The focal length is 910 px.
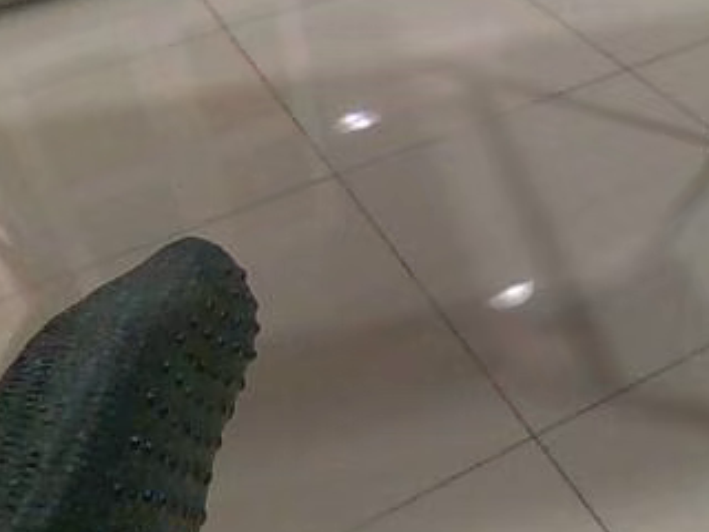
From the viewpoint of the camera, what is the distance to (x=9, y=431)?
0.228 ft

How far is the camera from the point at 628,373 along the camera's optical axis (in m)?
1.01

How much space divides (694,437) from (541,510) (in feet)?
0.62

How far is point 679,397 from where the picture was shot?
0.98 m

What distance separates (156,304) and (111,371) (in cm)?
1.1

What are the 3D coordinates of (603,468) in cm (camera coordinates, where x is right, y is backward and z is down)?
(26.3, -93.8, 21.4)

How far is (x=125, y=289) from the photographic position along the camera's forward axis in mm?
87

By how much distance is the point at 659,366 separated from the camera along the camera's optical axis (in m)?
1.01

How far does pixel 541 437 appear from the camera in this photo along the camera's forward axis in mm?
971

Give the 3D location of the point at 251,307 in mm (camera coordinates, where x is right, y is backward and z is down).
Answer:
(-11, -104, 4)

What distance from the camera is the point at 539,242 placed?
1.17 meters

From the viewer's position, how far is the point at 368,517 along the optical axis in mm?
938

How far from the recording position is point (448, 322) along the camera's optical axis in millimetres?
1097

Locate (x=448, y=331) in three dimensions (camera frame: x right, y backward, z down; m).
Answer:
(0.115, -1.089, 0.078)
